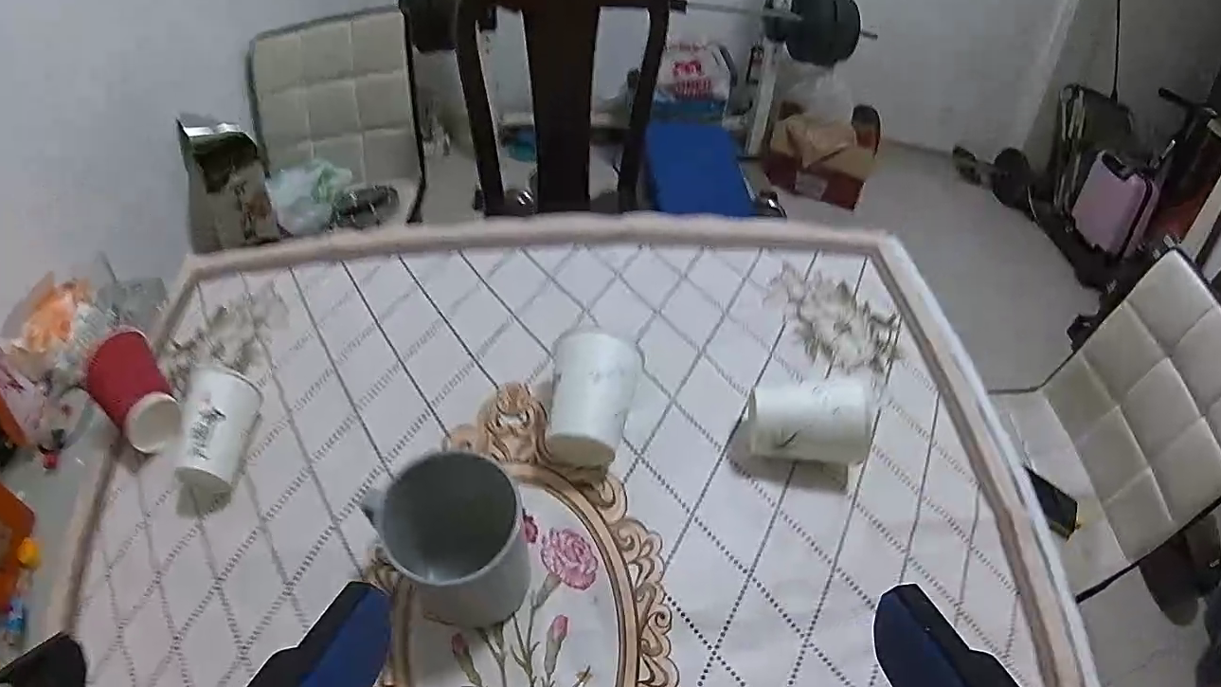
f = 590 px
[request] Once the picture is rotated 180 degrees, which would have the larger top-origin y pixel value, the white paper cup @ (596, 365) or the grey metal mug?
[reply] the white paper cup
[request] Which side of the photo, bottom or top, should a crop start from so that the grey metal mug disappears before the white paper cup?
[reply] bottom
